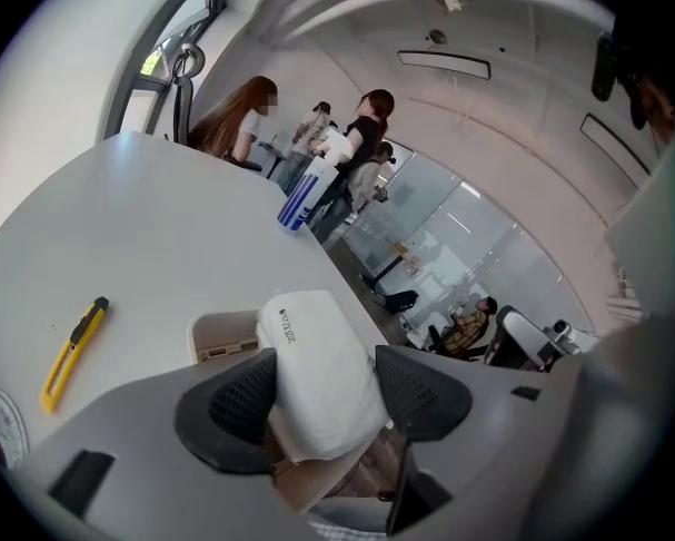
which one is more distant the white packet at pixel 317,371 or the spot at pixel 484,268 Answer: the spot at pixel 484,268
Where along the depth axis is the spot at pixel 299,334, counting from the camera in inches? Answer: roughly 3.7 in
Checking: how far is the beige container at pixel 227,334 from my camera right now in inches? Answer: roughly 4.0 in
How far is the spot at pixel 281,347 from where the picture was taken in inches? Answer: roughly 3.5 in
How far apart, point to point, are the white packet at pixel 317,371 and the beige container at pixel 227,334 in inches? Answer: roughly 2.7 in
I'd like to know how much farther the spot at pixel 458,274 is than the spot at pixel 313,185 from where the camera is. Use inches. Answer: roughly 76.3 in
Which is farther from the spot the photo was taken from, the spot at pixel 449,251 or the spot at pixel 248,376? Answer: the spot at pixel 449,251
Roughly how far is the spot at pixel 313,185 from the spot at pixel 449,251 in the actual scene in inches? Answer: roughly 106.1 in
